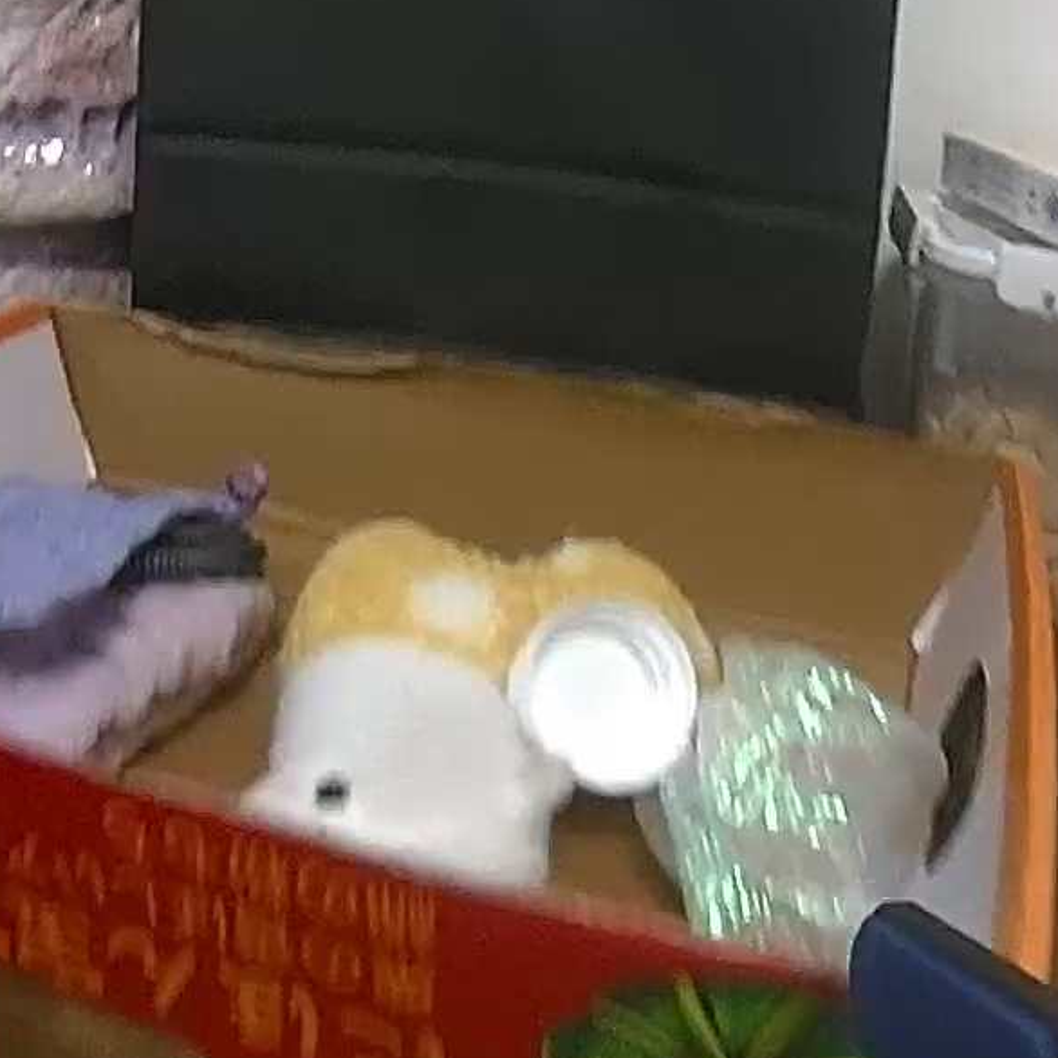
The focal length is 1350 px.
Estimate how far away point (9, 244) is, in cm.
47.1
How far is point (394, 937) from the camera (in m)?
0.198
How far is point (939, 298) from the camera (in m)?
0.371
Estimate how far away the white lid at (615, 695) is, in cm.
28.7
